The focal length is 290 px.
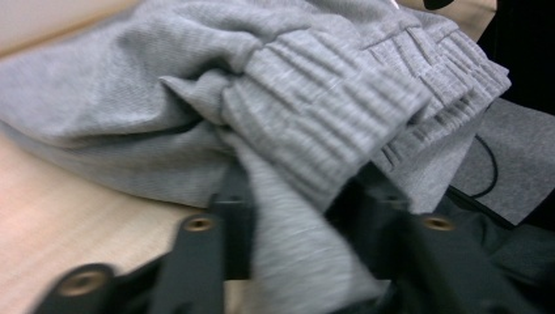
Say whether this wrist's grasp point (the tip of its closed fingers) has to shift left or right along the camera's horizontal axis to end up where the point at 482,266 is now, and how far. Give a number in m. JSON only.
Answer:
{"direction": "right", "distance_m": 0.032}

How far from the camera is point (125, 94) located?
0.097 metres

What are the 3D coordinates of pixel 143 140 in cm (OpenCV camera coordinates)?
(-4.5, -0.6, 9.5)

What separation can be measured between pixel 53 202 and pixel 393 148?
0.130 meters

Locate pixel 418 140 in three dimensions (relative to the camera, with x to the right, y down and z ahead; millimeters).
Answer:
(53, -6, 107)

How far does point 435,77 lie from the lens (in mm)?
107

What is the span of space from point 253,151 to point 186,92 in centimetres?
2.9

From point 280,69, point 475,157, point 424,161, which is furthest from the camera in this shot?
point 475,157

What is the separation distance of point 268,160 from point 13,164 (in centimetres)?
10.8

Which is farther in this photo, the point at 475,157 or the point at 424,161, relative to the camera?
the point at 475,157

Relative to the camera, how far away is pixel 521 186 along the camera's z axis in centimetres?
101.1

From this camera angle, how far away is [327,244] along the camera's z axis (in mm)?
75

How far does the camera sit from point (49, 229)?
4.03 inches

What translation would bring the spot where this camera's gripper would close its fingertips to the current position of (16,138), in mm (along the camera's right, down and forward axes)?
(-119, -16, 5)

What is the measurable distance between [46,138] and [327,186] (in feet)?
0.332

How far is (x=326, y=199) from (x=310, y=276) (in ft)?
0.074

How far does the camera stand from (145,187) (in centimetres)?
10.4

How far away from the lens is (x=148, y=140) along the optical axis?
0.313 feet

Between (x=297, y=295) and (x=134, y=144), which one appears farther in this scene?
(x=134, y=144)

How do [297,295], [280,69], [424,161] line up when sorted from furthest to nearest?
[424,161] → [280,69] → [297,295]

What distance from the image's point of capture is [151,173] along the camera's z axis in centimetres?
9.5

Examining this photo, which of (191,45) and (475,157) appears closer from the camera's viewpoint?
(191,45)

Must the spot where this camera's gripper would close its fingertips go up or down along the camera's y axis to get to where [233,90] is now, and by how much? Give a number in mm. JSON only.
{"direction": "up", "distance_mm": 29}

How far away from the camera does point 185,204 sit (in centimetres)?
9.4

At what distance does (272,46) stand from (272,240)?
6.2 centimetres

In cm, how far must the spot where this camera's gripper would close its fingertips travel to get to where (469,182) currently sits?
110.0

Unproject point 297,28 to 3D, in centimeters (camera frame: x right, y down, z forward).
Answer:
(0.7, -4.5, 10.0)
